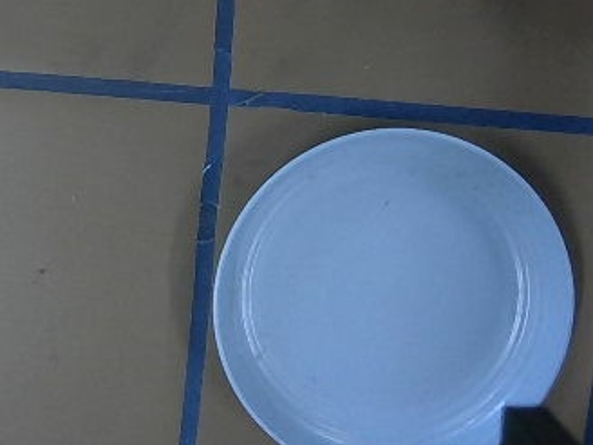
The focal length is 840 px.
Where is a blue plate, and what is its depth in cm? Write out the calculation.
Pixel: (396, 293)
Edges: (262, 428), (521, 178)
Size in pixels = √((521 - 262)² + (428 - 178)²) = 360 px
Real size ≈ 20.3 cm
Distance = focal length × real size / size in pixels = 840 × 20.3 / 360 = 47.4 cm
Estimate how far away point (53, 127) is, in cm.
48.2
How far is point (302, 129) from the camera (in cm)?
48.2
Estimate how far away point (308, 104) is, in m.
0.481
